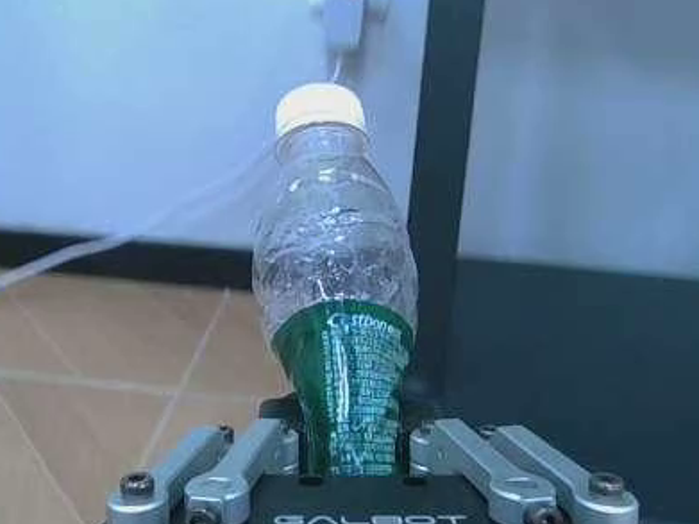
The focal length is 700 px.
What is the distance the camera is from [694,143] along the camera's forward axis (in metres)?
0.790

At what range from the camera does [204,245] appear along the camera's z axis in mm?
883

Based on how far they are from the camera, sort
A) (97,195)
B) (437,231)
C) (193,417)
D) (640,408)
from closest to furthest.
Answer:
(437,231) → (640,408) → (193,417) → (97,195)

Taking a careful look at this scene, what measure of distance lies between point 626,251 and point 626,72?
208 millimetres

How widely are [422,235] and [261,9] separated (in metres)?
0.388

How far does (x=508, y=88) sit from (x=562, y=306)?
9.67 inches

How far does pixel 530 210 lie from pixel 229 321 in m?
0.377

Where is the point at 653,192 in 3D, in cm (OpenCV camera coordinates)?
(34.5, -8.0, 81.4)

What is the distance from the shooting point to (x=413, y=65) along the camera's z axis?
30.55 inches

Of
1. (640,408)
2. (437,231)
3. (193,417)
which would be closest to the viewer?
(437,231)

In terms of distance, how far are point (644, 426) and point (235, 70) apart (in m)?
0.553

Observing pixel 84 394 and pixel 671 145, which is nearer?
pixel 84 394

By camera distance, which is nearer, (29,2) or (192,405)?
(192,405)

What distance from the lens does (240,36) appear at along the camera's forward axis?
778 millimetres

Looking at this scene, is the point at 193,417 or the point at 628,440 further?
the point at 193,417

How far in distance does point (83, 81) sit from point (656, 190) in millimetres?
677

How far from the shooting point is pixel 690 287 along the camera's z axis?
806 millimetres

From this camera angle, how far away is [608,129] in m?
0.790

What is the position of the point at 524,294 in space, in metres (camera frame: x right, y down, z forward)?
(0.185, 0.034, 0.757)

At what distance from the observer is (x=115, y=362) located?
732 millimetres

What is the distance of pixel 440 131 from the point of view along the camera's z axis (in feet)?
1.623

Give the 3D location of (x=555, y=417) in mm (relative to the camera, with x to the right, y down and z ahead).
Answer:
(161, 122, 560)

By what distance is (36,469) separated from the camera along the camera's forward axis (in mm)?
580
